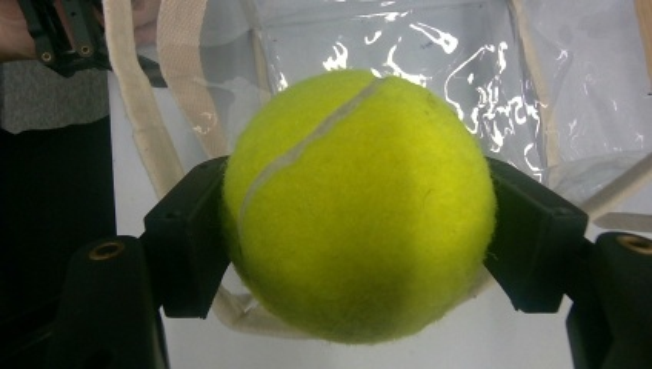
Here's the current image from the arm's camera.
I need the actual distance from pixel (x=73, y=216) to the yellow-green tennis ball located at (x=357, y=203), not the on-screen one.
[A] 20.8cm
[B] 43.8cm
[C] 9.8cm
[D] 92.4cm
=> [B]
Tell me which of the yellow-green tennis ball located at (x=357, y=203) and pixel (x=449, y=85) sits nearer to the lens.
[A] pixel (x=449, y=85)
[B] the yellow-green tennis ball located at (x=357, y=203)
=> [B]
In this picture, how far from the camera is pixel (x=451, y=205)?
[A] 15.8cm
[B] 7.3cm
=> [B]
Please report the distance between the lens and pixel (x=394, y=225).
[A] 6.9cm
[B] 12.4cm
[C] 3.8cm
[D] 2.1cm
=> [A]
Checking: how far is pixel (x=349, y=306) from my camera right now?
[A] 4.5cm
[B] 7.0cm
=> [B]
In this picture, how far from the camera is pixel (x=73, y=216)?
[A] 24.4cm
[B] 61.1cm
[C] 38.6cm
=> [C]
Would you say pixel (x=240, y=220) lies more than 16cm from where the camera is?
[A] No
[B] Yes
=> [A]
